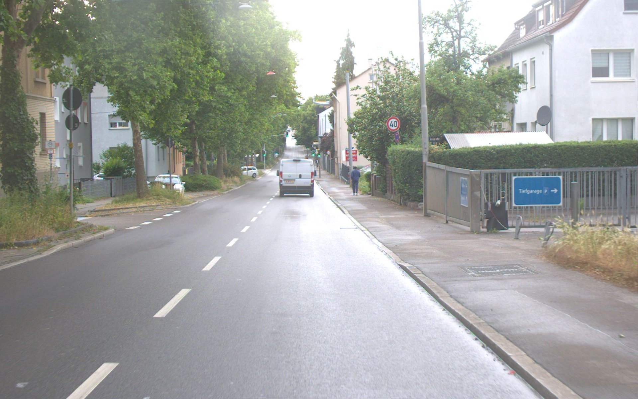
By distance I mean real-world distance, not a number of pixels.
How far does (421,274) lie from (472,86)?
2961cm

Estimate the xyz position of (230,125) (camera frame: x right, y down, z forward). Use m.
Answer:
(-5.87, -4.67, 77.14)

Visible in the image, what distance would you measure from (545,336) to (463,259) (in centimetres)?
921

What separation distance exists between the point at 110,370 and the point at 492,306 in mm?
5218

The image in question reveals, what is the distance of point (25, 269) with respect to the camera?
60.0ft

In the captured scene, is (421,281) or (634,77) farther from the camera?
(634,77)

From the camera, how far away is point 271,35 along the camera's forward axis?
7985 centimetres

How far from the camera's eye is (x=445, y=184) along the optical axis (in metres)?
35.7

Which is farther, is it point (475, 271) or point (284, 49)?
point (284, 49)

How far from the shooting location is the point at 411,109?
54.6 meters

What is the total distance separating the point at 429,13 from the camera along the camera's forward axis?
41140 millimetres

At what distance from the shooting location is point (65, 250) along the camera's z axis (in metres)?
22.5

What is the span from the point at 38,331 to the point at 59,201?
15713 millimetres

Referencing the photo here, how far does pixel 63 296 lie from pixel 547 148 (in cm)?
2913

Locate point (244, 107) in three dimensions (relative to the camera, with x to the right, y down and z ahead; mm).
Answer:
(-4934, -5930, 77737)

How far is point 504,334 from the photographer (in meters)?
10.7

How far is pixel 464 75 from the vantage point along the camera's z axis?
149 feet

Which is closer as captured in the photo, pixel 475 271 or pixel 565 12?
pixel 475 271

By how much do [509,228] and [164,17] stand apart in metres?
22.6

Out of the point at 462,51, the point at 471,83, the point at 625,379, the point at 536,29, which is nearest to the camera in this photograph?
the point at 625,379

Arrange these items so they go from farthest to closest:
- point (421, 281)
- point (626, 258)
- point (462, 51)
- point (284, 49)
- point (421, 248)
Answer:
point (284, 49)
point (462, 51)
point (421, 248)
point (421, 281)
point (626, 258)

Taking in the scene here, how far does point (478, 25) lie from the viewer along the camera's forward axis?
49411mm

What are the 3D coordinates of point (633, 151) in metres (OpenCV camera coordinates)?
(11.38, -1.56, 40.90)
